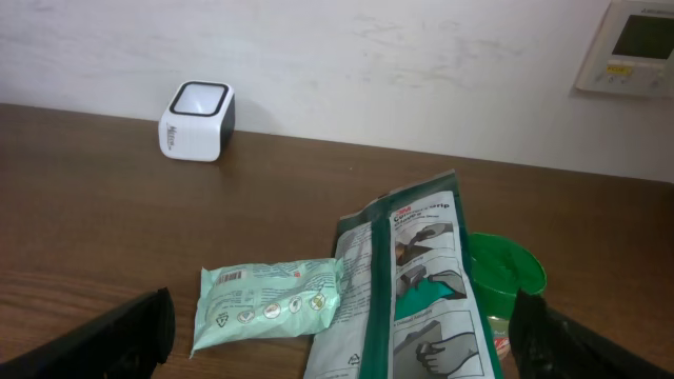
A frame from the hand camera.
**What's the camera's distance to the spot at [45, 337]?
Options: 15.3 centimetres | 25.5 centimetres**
25.5 centimetres

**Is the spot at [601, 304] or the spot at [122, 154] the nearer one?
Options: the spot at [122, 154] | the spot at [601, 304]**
the spot at [601, 304]

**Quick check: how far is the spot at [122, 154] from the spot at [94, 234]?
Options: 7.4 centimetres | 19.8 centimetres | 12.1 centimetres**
19.8 centimetres

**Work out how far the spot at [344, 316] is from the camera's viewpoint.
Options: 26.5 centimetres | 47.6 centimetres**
26.5 centimetres

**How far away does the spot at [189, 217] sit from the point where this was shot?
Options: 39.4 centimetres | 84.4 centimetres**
39.4 centimetres

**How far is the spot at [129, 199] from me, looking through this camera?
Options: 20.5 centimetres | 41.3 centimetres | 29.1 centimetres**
41.3 centimetres

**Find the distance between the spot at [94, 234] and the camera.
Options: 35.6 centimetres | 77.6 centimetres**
35.6 centimetres

